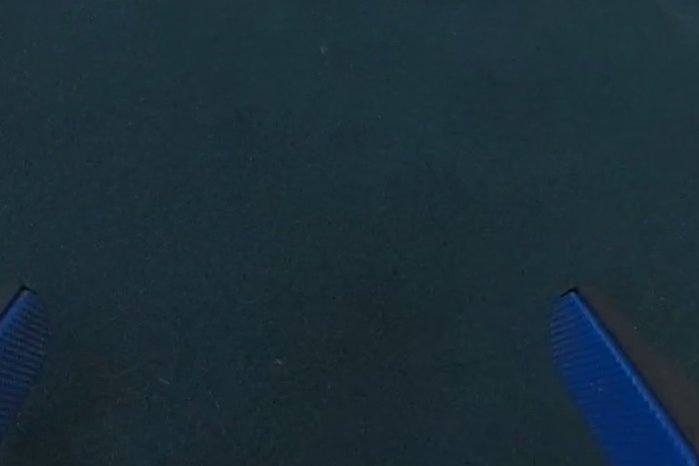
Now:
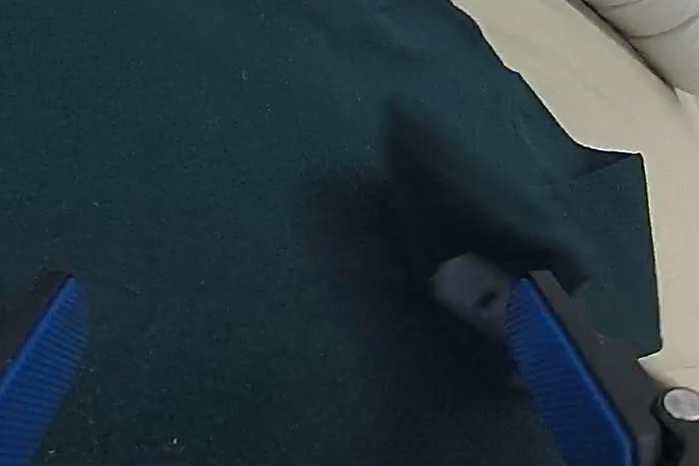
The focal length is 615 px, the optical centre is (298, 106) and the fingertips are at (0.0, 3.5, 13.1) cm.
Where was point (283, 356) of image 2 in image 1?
[391, 276]
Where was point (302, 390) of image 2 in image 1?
[416, 305]
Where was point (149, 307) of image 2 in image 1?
[247, 252]
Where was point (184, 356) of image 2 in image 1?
[285, 289]
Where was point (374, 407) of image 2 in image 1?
[505, 312]
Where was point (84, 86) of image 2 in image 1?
[170, 102]
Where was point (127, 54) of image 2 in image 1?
[204, 67]
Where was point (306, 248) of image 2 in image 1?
[408, 174]
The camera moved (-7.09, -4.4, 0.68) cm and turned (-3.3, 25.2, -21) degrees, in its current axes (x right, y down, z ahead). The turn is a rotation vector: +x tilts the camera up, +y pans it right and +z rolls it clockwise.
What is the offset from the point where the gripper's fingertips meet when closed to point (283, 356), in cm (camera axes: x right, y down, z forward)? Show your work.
In image 1: (391, 276)
Lens distortion: noticeable, but triangulation still works here
Without the rotation = (391, 276) rotated by (3.3, -25.2, 21) degrees = (57, 218)
Shift in x = 57 − 283 = -226 px
Pixels from centre = 57 − 298 = -241 px
Depth = (focal length × move right − pixels from centre × move ahead) / shift = (615 × (-7.09) − (-241) × 0.68) / (-226) = (-4360.35 − (-163.88)) / (-226) = -4196.47 / (-226) = 18.6 cm
Right of the camera ≈ -0.5 cm
Down from the camera ≈ 8.0 cm
Offset = (right, down, depth) − fingertips = (-0.5, 8.0, 18.6) − (0.0, 3.5, 13.1) = (-0.5, 4.5, 5.5) cm
Would closing now pinch that exact spot? no
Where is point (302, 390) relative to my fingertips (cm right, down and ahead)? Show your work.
In image 1: (416, 305)
Lens distortion: noticeable, but triangulation still works here
Without the rotation = (416, 305) rotated by (3.3, -25.2, 21) degrees = (71, 253)
Shift in x = 71 − 302 = -231 px
Pixels from centre = 71 − 298 = -227 px
Depth = (focal length × move right − pixels from centre × move ahead) / shift = (615 × (-7.09) − (-227) × 0.68) / (-231) = (-4360.35 − (-154.36)) / (-231) = -4205.99 / (-231) = 18.2 cm
Right of the camera ≈ 0.1 cm
Down from the camera ≈ 9.1 cm
Offset = (right, down, depth) − fingertips = (0.1, 9.1, 18.2) − (0.0, 3.5, 13.1) = (0.1, 5.6, 5.1) cm
Would closing now pinch that exact spot? no
